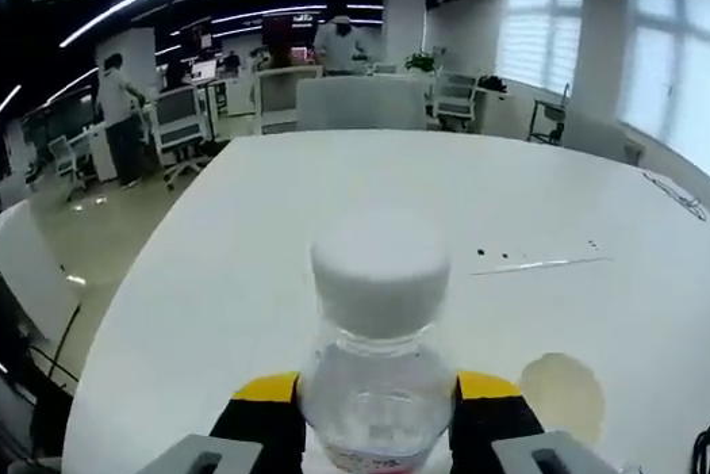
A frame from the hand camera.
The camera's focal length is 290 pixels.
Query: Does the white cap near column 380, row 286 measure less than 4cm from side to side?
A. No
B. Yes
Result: B. Yes
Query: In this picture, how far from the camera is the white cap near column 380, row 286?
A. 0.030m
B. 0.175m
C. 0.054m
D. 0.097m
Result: C. 0.054m
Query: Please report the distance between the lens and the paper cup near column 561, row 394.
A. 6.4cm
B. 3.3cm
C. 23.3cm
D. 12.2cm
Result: D. 12.2cm
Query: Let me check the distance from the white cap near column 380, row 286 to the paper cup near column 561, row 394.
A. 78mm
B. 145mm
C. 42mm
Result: B. 145mm
